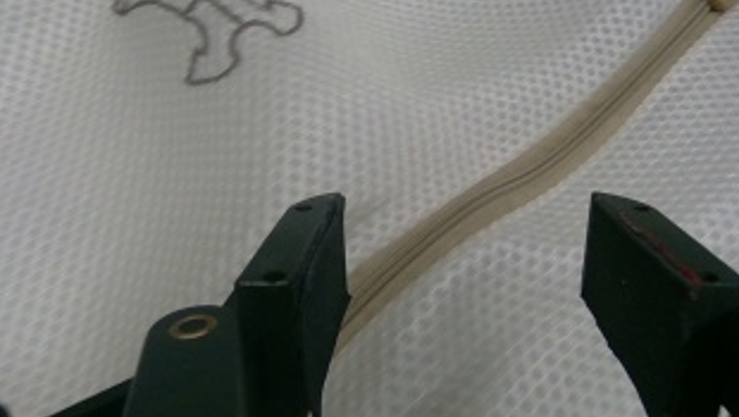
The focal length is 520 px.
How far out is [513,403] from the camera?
0.391ft

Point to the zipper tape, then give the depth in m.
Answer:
(532, 163), 0.169 m

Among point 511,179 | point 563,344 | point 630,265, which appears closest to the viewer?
point 630,265

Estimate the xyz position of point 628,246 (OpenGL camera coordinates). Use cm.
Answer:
(4.3, -0.6, -8.3)

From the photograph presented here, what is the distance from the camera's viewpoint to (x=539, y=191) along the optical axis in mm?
165

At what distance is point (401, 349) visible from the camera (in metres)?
0.128

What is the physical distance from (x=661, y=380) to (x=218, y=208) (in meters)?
0.124

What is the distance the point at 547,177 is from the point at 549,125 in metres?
0.021

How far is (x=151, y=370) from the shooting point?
63 millimetres

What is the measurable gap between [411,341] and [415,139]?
0.071 metres

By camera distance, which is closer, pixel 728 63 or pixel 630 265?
pixel 630 265

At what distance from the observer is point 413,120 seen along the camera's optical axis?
0.574 ft

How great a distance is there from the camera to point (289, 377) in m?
0.076

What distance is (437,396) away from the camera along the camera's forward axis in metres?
0.123

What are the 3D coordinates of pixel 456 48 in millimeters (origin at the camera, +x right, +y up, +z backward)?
(34, 62, -197)

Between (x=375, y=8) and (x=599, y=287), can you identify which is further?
(x=375, y=8)

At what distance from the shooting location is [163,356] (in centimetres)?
6.5

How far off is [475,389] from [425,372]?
13 mm
